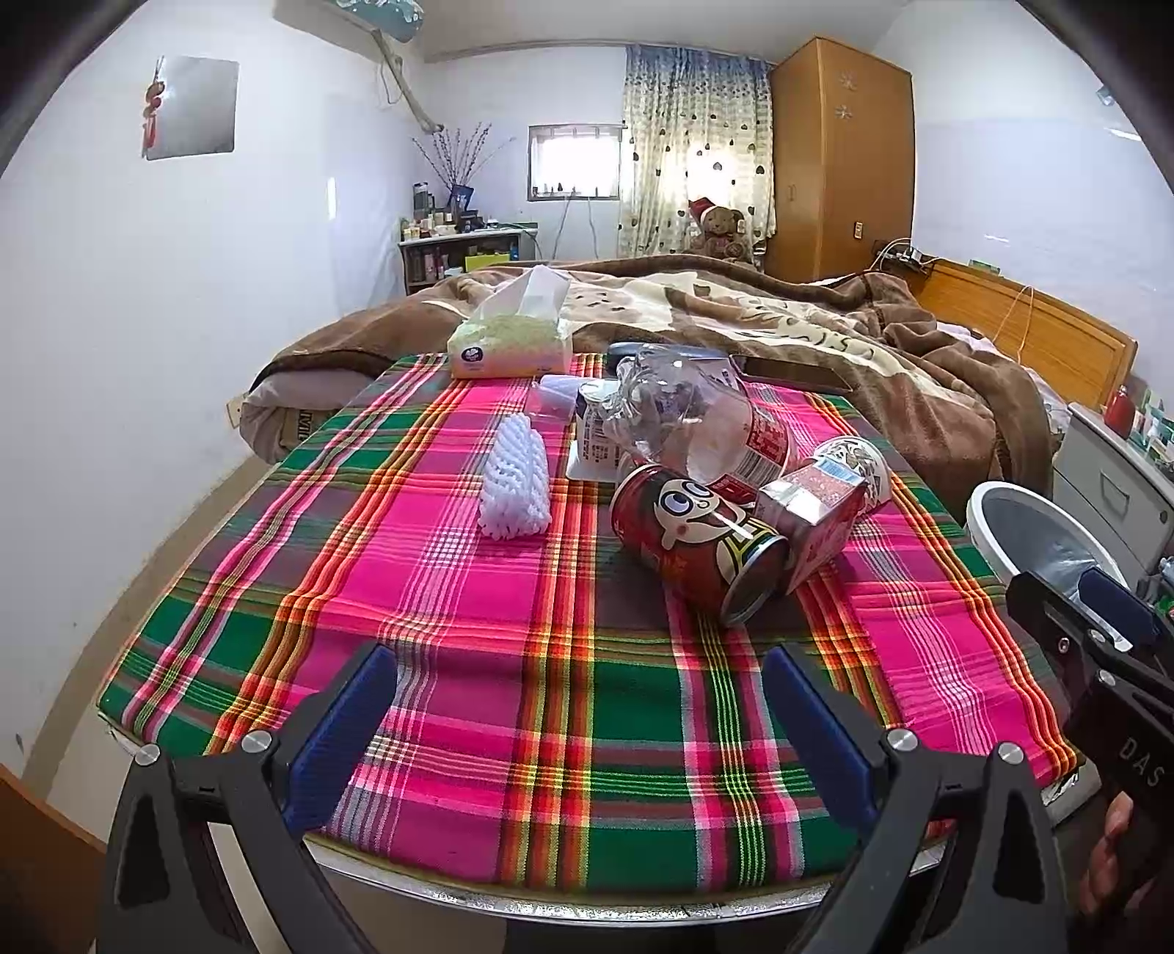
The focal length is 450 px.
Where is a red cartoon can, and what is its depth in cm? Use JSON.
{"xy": [706, 548], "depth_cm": 19.4}
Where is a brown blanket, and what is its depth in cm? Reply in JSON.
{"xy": [960, 412], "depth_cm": 66.3}
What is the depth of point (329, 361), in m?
0.638
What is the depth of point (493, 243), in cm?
219.4
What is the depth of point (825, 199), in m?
1.460
